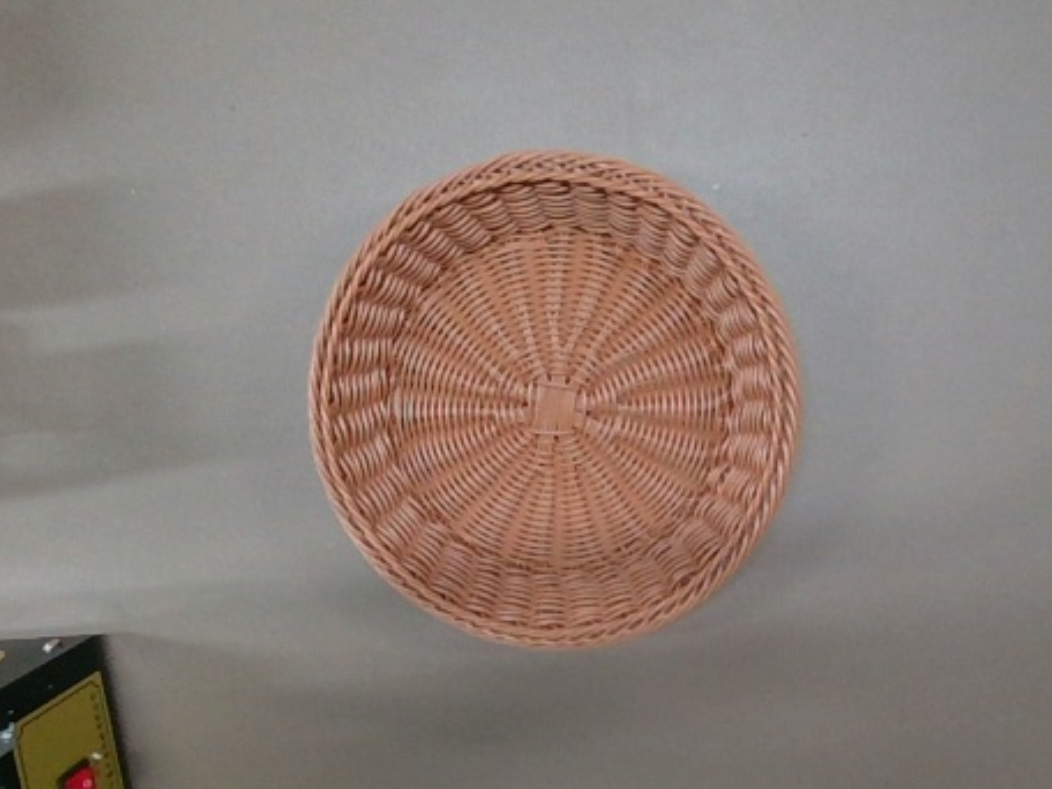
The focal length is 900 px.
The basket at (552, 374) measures 28.8 centimetres across.
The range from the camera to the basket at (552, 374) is 57.2 centimetres.
